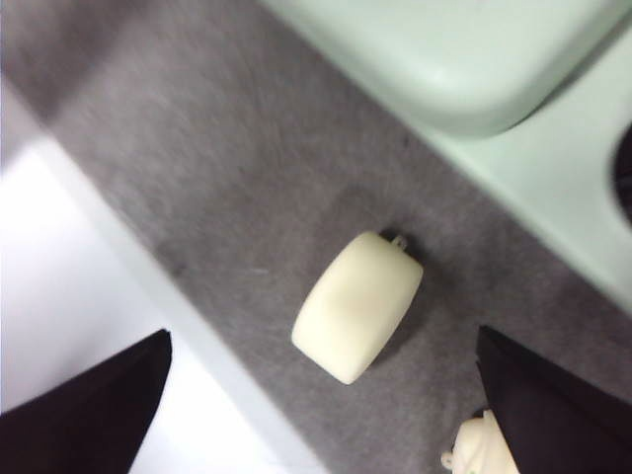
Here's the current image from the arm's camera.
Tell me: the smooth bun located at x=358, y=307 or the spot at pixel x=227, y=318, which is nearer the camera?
The smooth bun located at x=358, y=307.
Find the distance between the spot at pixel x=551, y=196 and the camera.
Around 14.2 centimetres.
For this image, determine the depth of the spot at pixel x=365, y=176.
Around 21.6 centimetres.
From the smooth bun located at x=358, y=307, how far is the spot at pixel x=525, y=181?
Around 7.6 centimetres.
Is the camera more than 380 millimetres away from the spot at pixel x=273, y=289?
Nope.
